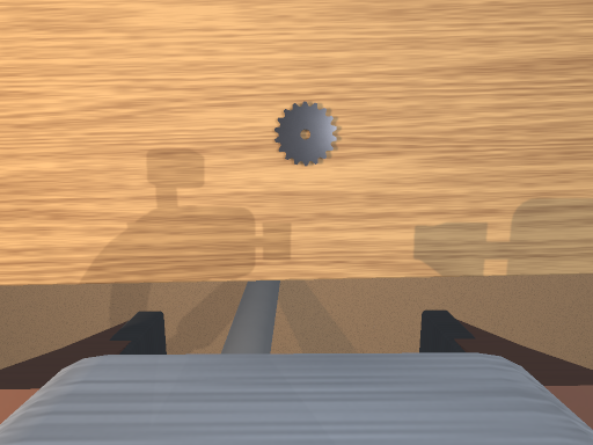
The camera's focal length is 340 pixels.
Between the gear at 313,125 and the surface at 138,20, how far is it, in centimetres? 17.3 centimetres.
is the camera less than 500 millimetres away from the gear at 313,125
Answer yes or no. Yes.
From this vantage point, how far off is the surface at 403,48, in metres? 0.293 metres.
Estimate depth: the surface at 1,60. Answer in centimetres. 29.7 centimetres.
